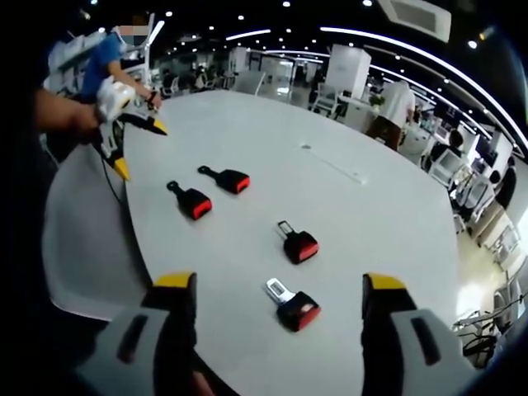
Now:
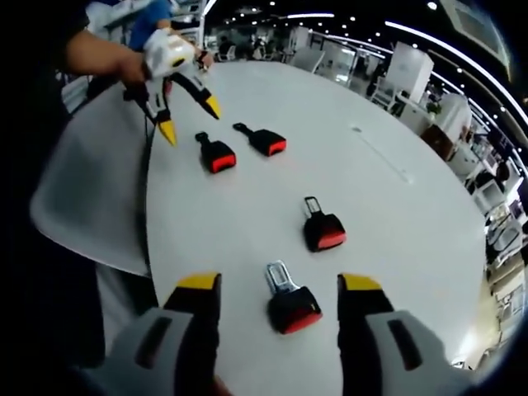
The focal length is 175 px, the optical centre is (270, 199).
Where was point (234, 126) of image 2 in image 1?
[199, 170]
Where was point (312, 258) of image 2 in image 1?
[296, 269]
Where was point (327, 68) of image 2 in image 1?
[267, 84]
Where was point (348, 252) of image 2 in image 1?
[324, 258]
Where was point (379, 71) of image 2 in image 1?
[319, 76]
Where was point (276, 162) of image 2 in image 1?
[245, 198]
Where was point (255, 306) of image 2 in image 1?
[266, 316]
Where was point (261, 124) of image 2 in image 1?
[222, 165]
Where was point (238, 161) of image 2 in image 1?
[213, 204]
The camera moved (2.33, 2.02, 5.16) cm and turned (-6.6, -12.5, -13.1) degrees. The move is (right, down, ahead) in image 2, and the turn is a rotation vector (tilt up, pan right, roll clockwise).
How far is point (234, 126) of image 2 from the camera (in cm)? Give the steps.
Same point in image 1: (199, 170)
Lens distortion: too large to triangulate
Estimated depth ≈ 40.1 cm
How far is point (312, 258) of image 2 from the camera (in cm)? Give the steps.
Same point in image 1: (296, 269)
Lens distortion: small
With the camera's turn undone = (296, 269) rotated by (6.6, 12.5, 13.1) degrees = (320, 258)
Parallax in x = 320 - 312 = 8 px, too small to triangulate
Estimated depth ≈ 22.2 cm
